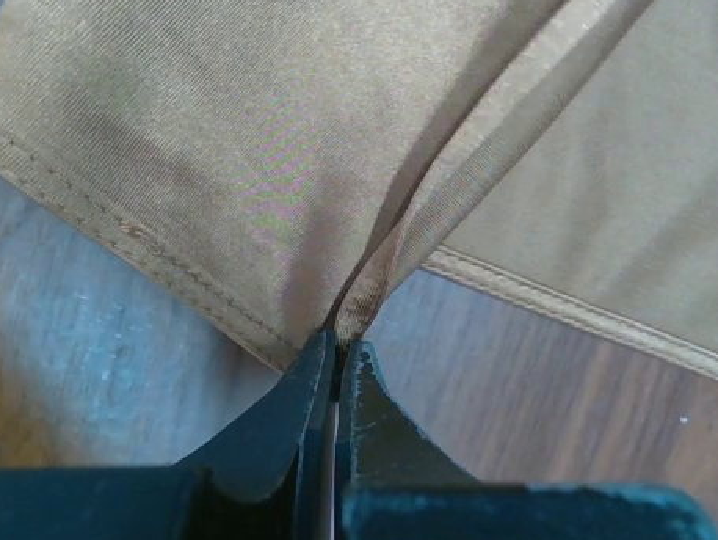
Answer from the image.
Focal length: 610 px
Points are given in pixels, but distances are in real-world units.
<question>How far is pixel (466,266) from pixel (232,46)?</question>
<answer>Looks like 76mm.</answer>
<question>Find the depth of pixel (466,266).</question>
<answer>Somewhere near 154mm.</answer>
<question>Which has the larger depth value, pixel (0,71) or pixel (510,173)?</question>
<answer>My answer is pixel (510,173).</answer>
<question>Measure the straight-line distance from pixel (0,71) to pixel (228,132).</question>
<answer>Straight line: 47mm.</answer>
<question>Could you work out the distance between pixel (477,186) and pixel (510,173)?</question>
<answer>It's about 10mm.</answer>
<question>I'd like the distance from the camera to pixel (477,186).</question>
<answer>It's about 147mm away.</answer>
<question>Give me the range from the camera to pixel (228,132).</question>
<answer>137mm.</answer>
